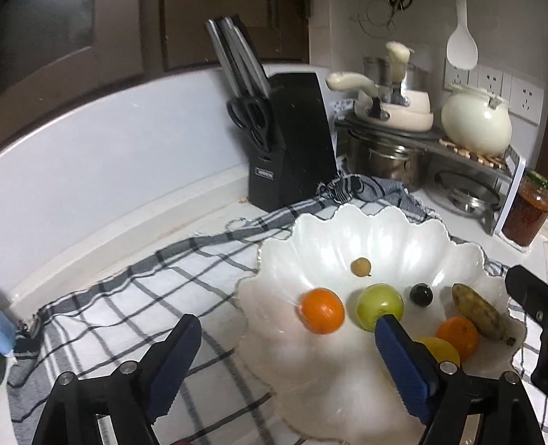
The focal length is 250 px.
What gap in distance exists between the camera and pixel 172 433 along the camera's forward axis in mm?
149

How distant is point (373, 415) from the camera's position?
0.150 meters

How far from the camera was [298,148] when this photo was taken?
1.249 feet

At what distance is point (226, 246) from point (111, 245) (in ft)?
0.627

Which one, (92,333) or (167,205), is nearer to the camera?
(92,333)

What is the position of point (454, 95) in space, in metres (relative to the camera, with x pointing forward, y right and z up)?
(0.341, 0.338, 0.258)

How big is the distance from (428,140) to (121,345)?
0.587m

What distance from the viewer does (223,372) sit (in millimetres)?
205

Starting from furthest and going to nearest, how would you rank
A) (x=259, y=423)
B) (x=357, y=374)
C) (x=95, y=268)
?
(x=95, y=268)
(x=357, y=374)
(x=259, y=423)

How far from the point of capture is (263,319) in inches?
8.32

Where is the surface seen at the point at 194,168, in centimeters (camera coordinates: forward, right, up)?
(41.1, -13.6, 9.4)

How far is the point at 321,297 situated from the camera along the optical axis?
0.216 meters

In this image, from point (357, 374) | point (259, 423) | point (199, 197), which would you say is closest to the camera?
point (259, 423)

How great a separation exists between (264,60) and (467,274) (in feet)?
1.784

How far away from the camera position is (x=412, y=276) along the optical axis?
27.4cm

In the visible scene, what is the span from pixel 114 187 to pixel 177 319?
22.2cm

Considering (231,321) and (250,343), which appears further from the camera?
(231,321)

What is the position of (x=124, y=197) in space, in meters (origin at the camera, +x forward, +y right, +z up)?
(0.342, -0.235, 0.044)

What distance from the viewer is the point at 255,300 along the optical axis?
215 mm

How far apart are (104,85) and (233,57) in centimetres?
19.3

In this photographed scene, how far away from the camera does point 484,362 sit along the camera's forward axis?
145 mm

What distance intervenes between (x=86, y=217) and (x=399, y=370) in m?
0.415

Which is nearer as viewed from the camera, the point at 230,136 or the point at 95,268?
the point at 95,268
